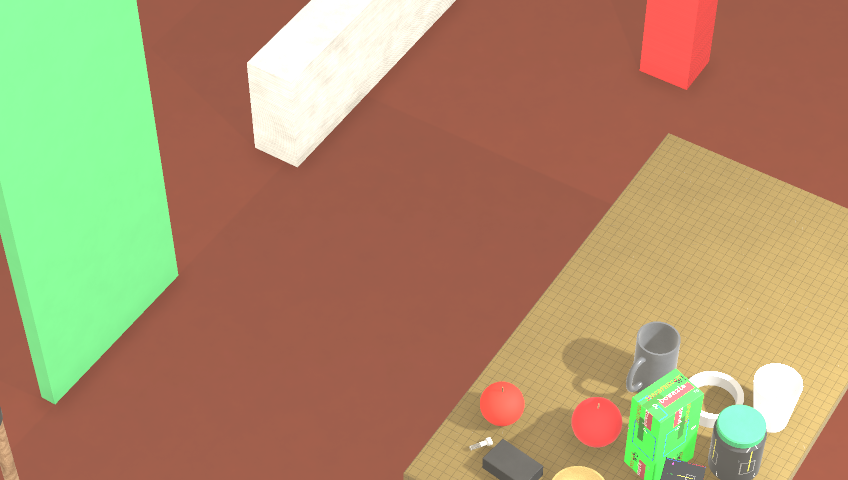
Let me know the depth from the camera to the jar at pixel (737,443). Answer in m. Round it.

2.9

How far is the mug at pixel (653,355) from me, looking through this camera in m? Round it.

3.0

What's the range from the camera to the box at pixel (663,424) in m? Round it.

2.8

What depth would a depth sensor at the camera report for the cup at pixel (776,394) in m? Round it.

3.0

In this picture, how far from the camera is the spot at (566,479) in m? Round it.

2.9

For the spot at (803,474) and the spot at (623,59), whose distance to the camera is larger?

spot at (623,59)

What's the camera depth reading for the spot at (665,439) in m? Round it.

2.9

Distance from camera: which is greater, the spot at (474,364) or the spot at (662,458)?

spot at (474,364)

